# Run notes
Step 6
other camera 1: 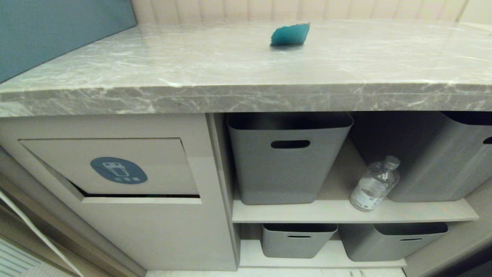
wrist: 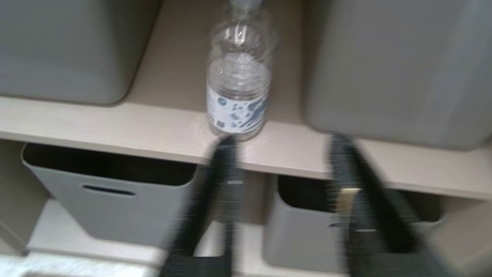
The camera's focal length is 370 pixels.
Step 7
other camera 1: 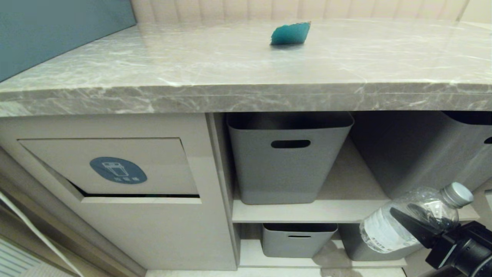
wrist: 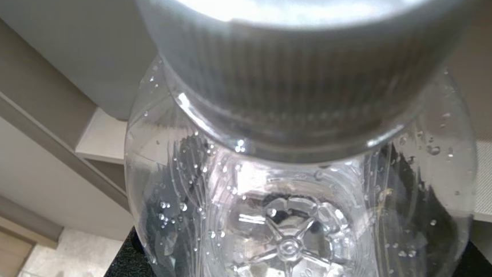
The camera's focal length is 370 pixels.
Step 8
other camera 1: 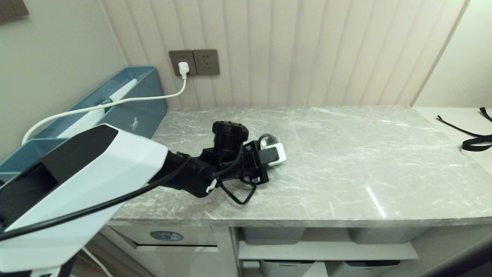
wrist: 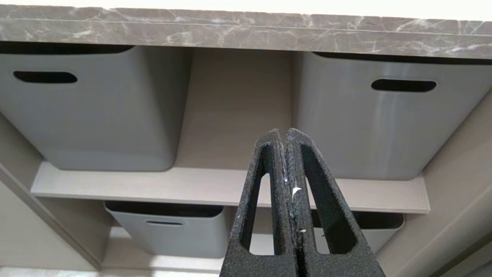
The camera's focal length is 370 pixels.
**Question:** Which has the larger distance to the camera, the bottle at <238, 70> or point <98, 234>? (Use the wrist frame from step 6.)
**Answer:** point <98, 234>

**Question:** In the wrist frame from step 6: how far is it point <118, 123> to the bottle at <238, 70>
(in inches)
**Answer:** 6.8

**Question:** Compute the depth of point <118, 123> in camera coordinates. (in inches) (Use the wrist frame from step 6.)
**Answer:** 16.9

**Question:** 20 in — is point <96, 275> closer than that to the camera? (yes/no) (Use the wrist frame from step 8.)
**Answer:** No

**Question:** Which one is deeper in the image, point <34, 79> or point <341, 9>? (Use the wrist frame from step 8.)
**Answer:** point <34, 79>

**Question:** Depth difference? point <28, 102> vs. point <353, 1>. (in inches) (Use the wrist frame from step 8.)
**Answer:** 8.8

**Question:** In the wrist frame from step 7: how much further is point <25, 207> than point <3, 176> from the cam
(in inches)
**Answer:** 9.2

